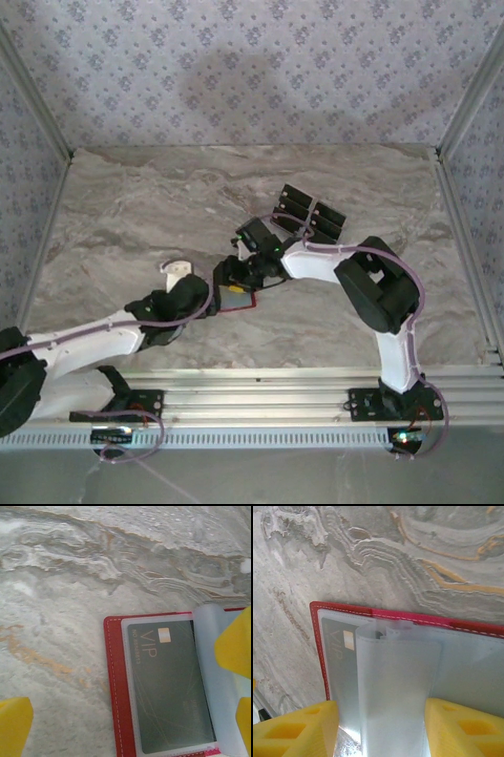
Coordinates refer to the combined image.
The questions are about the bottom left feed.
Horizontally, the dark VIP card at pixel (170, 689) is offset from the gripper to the right.
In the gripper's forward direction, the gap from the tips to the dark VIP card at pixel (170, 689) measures 4.3 centimeters.
